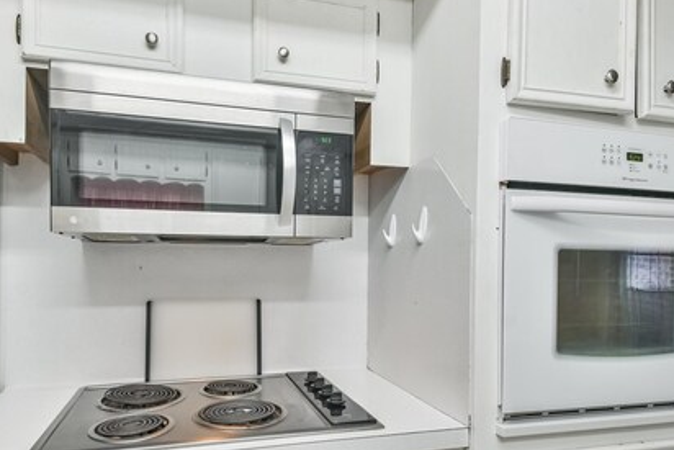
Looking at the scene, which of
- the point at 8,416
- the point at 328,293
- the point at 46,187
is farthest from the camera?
the point at 328,293

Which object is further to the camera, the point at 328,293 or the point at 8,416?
the point at 328,293

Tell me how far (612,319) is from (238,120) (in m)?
1.11

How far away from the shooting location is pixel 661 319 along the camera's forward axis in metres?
1.35

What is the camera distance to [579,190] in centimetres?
129

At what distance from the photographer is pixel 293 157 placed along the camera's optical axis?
1.32 m

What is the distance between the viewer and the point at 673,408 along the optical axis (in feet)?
4.37

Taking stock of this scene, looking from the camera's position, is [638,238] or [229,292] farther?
[229,292]

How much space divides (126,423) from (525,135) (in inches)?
47.0

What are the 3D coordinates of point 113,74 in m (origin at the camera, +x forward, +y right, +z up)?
(1.22, -0.57, 0.38)

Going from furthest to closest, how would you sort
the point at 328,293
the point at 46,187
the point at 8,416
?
1. the point at 328,293
2. the point at 46,187
3. the point at 8,416

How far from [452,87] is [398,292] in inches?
24.7

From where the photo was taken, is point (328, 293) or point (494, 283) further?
point (328, 293)

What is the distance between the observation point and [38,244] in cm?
146

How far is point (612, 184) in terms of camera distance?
4.27ft

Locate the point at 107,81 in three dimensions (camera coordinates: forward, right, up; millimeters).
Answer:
(1209, -578, 358)

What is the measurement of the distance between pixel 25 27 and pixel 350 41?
875 millimetres

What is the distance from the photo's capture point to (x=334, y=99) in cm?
142

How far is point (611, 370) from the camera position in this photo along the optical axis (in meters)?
1.26

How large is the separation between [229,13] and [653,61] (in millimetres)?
1138

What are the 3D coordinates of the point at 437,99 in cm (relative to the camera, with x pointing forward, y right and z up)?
(141, 27, 35)

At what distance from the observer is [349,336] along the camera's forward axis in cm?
178

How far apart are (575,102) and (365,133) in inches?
22.3
